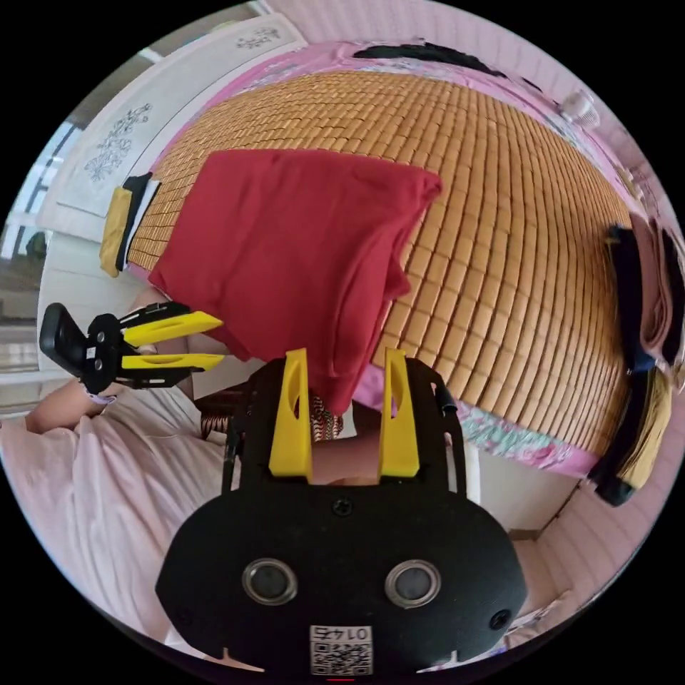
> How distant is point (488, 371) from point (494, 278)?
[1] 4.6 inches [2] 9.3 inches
[1] 4.6 inches
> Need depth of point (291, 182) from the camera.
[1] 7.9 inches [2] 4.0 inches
[1] 7.9 inches
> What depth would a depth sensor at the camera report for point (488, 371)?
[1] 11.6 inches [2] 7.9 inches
[2] 7.9 inches
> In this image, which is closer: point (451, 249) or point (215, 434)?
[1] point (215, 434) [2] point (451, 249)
[2] point (451, 249)
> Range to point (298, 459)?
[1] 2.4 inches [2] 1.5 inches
[1] 2.4 inches
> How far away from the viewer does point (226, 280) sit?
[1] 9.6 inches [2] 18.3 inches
[1] 9.6 inches
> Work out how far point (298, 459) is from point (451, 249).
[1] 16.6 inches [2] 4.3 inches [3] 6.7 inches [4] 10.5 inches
[4] 10.5 inches
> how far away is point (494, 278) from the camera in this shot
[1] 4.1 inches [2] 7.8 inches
[2] 7.8 inches
